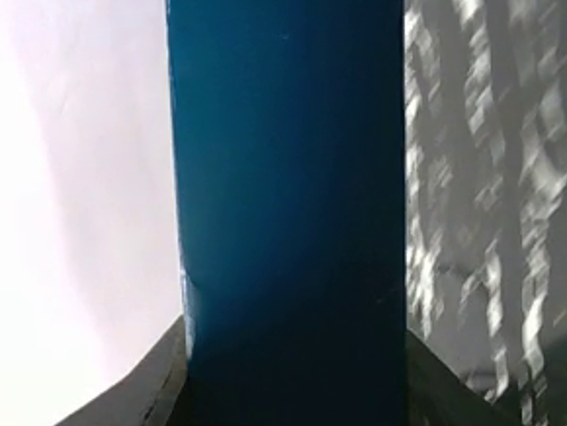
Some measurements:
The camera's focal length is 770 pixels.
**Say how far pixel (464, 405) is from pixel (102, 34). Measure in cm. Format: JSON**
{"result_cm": 57.2}

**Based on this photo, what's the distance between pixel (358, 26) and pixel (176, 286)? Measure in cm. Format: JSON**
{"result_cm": 62.7}

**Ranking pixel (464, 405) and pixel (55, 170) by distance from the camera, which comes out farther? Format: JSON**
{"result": "pixel (55, 170)"}

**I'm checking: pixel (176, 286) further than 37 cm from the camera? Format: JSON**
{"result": true}

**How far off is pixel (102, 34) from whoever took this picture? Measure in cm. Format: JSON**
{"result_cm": 61.9}

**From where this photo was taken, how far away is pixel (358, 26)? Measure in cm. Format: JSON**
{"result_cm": 10.3}

